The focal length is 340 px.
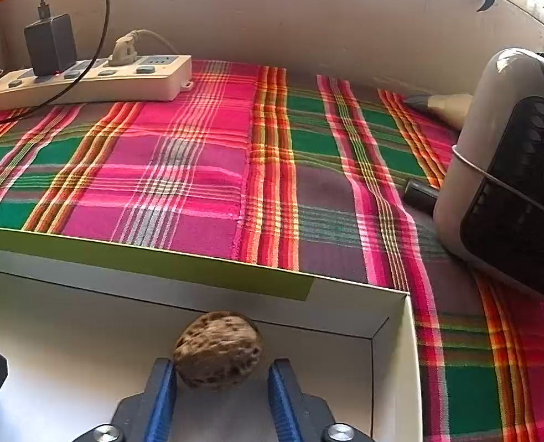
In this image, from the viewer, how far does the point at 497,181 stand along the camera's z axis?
0.473 feet

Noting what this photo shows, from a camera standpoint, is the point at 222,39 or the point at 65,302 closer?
the point at 65,302

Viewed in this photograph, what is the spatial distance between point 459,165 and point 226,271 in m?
0.137

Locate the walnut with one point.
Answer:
(219, 349)

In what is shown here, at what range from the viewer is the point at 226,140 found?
0.803 ft

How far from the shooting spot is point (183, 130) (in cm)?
25.0

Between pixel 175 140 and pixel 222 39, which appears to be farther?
pixel 222 39

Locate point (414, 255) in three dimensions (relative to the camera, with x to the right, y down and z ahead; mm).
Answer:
(84, 17, 187)

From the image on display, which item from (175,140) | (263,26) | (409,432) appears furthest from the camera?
(263,26)

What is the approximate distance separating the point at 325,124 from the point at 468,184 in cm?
15.6

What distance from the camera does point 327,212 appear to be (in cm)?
20.0

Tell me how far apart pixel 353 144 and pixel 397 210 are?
0.086 meters

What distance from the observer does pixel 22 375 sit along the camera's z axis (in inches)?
3.99

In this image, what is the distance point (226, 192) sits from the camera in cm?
20.0

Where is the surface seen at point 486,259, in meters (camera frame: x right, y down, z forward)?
(0.125, 0.015, 0.169)

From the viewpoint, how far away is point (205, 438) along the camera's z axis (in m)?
0.100

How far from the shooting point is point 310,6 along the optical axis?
36.2cm

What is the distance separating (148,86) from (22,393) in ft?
0.875
